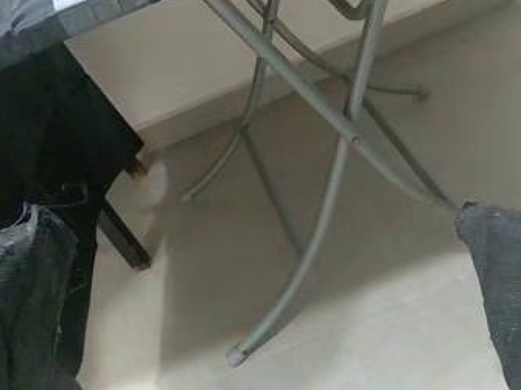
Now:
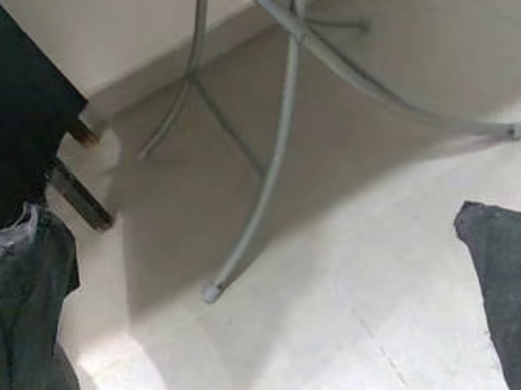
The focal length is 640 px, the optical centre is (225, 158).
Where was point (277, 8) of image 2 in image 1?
[331, 112]
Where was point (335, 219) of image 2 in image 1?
[366, 300]
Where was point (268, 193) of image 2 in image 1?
[302, 273]
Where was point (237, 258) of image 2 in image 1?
[265, 329]
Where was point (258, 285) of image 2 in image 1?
[283, 356]
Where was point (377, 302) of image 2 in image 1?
out of view
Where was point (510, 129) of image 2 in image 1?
out of view
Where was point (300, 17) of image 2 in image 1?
[354, 118]
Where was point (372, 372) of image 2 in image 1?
out of view
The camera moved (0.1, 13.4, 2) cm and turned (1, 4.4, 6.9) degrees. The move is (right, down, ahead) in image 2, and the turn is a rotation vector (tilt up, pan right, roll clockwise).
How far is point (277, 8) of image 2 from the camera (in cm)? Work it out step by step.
Same point in image 1: (331, 112)
Lens distortion: small
Without the rotation = (331, 112) rotated by (-1, -4.4, -6.9) degrees = (276, 114)
Parallax in y = 114 - 8 = 106 px
Pixels from centre = 114 - 158 = -44 px
Depth = (focal length · move down - pixels from centre · move ahead) / parallax = (640 · 13.4 - (-44) · 2) / 106 = (8576 - (-88)) / 106 = 8664 / 106 = 81.7 cm
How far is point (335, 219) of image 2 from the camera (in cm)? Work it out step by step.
Same point in image 1: (366, 300)
Lens distortion: small
Without the rotation = (366, 300) rotated by (-1, -4.4, -6.9) degrees = (332, 295)
Parallax in y = 295 - 219 = 76 px
Pixels from centre = 295 - 158 = 137 px
Depth = (focal length · move down - pixels from centre · move ahead) / parallax = (640 · 13.4 - 137 · 2) / 76 = (8576 - 274) / 76 = 8302 / 76 = 109.2 cm
